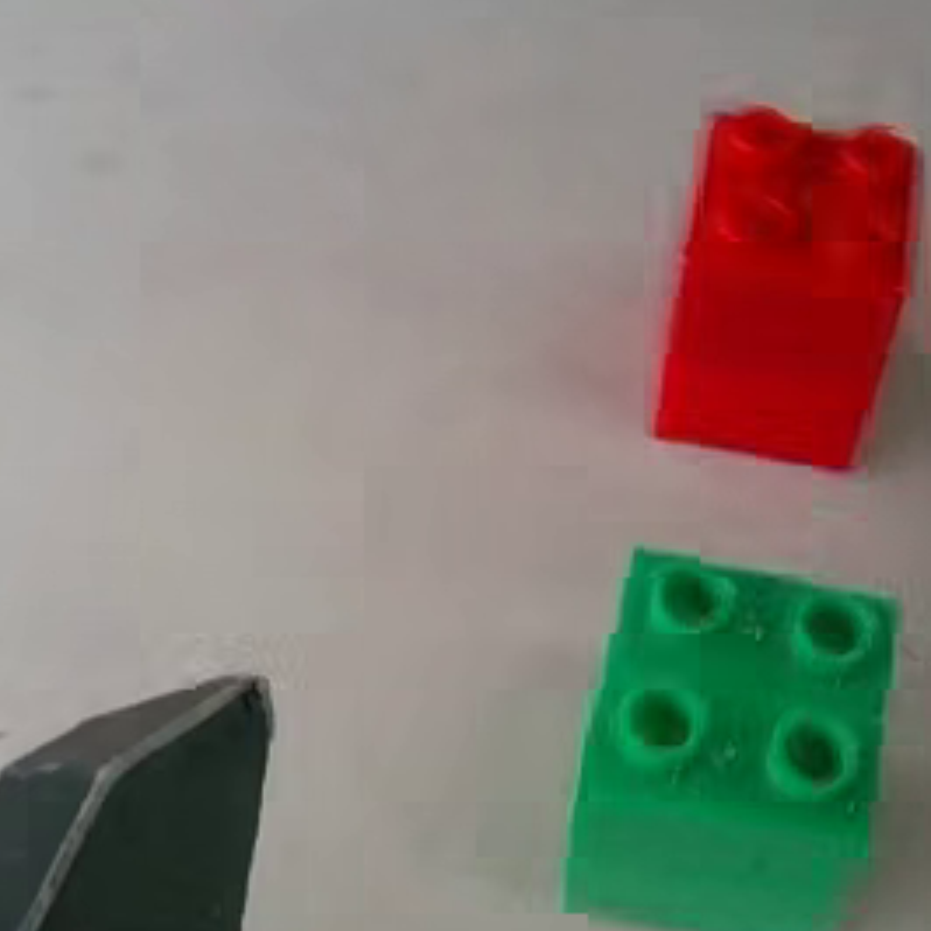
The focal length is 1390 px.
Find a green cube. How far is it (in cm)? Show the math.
Location: (733, 747)
Endpoints: (590, 726), (875, 783)
Size in the image = √((875 - 590)² + (783 - 726)²) = 291 px
Real size ≈ 2.9 cm
Distance from the camera = focal length · real size / size in the image = 1390 · 2.9 / 291 = 13.9 cm
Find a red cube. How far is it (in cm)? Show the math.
Location: (803, 229)
Endpoints: (763, 452), (820, 132)
Size in the image = √((820 - 763)² + (452 - 132)²) = 325 px
Real size ≈ 4.3 cm
Distance from the camera = focal length · real size / size in the image = 1390 · 4.3 / 325 = 18.4 cm
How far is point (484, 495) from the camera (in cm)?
19.1
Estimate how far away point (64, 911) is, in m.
0.07
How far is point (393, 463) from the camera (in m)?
0.19
